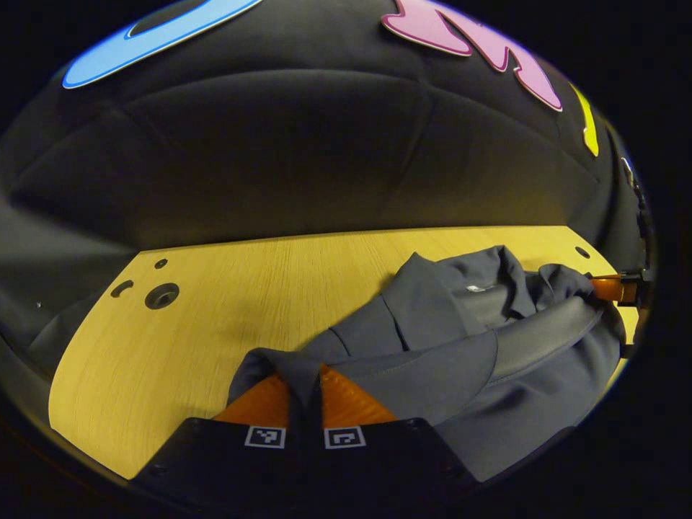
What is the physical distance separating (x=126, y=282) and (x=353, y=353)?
1.145 feet

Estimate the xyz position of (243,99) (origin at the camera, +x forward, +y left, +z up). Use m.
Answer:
(0.159, 0.091, 0.182)

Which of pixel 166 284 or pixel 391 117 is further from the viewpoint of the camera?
pixel 166 284

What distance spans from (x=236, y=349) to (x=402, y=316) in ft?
0.527

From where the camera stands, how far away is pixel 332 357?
0.170 m

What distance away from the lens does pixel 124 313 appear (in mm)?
188

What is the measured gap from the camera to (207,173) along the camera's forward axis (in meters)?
0.218

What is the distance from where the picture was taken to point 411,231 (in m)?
0.360

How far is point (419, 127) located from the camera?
0.221 meters

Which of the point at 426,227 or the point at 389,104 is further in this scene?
the point at 426,227

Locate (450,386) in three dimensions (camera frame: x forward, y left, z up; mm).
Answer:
(144, -88, -111)

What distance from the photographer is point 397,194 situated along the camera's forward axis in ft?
0.991

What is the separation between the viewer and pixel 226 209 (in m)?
0.271

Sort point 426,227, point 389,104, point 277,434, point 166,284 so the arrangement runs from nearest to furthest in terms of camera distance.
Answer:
point 277,434 → point 389,104 → point 166,284 → point 426,227

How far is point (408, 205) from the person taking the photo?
0.321 meters

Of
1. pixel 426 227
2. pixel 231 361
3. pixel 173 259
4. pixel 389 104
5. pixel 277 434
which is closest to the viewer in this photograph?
pixel 277 434

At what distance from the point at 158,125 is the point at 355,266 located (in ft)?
1.010

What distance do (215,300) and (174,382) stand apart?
0.390ft

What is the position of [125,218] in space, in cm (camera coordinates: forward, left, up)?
(22.5, 32.8, 7.5)

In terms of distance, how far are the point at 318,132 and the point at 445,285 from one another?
0.764 ft

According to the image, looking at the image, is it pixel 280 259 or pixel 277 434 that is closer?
pixel 277 434

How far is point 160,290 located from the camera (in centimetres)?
23.1

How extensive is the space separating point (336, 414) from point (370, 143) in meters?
0.275
